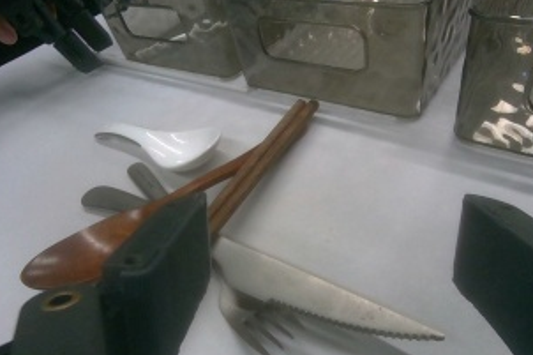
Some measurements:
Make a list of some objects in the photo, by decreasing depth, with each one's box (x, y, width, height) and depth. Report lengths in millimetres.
- white ceramic spoon: [95, 124, 126, 47]; 258 mm
- brown wooden chopstick: [208, 101, 110, 136]; 257 mm
- silver serrated knife: [81, 185, 67, 27]; 248 mm
- brown wooden spoon: [21, 101, 297, 189]; 184 mm
- silver serrated knife: [214, 235, 231, 106]; 180 mm

